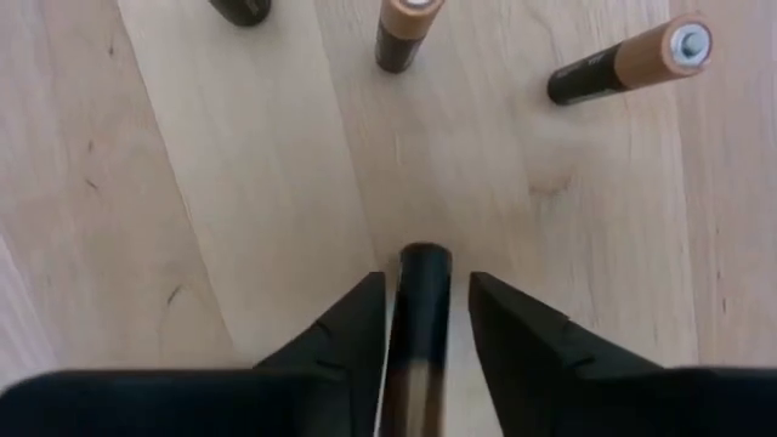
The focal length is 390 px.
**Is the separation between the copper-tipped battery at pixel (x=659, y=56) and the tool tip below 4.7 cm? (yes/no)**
no

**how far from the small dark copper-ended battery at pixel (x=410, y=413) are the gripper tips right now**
1.3 in

